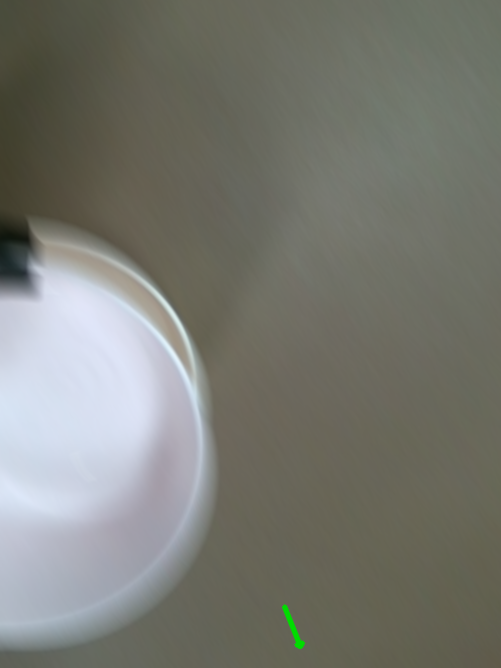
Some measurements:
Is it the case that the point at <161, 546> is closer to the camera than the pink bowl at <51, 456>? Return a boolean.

true

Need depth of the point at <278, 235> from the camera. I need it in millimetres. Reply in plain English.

The distance from the camera to the point at <278, 235> is 220 mm.

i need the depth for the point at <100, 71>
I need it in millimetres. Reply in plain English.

The estimated depth of the point at <100, 71> from the camera is 202 mm.

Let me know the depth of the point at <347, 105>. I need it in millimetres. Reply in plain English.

From where the picture was taken, the point at <347, 105> is about 208 mm away.

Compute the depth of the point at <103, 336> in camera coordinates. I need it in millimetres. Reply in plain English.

The camera is separated from the point at <103, 336> by 191 mm.

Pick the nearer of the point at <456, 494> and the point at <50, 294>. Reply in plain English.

In this photo, of the point at <456, 494> and the point at <50, 294>, the one closer to the camera is the point at <50, 294>.

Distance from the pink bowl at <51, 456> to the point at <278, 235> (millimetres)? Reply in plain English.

From the point at <278, 235> to the pink bowl at <51, 456> it is 117 mm.

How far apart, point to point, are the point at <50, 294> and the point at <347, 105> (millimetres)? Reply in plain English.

distance from the point at <50, 294> to the point at <347, 105> is roughly 129 mm

